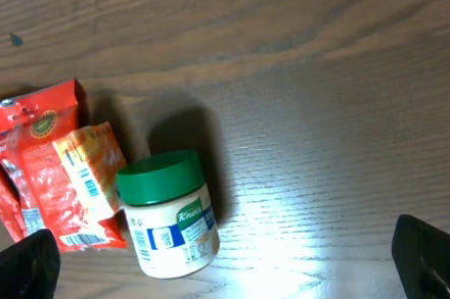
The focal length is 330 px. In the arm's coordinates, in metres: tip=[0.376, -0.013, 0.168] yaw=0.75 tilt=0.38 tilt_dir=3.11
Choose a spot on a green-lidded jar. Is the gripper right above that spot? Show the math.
Green-lidded jar: at (162, 183)
Where the gripper would land: (279, 138)
Gap right in the picture ≈ -0.073 m
Gap up in the picture ≈ -0.025 m
Picture right, in the arm's axes = (cos(yaw), sin(yaw)) = (cos(0.75), sin(0.75)) = (0.732, 0.682)
Picture up, in the arm's axes = (-sin(yaw), cos(yaw)) = (-0.682, 0.732)
Move = gap right * picture right + gap up * picture up = -0.073 * (0.732, 0.682) + (-0.025) * (-0.682, 0.732) = (-0.036, -0.068) m
Target = tip + move = (0.376, -0.013) + (-0.036, -0.068) = (0.340, -0.081) m
Length of the move = sqrt((-0.036)^2 + (-0.068)^2) = 0.077 m
Lined up (within 0.02 m)? 0.077 >= 0.02, so no
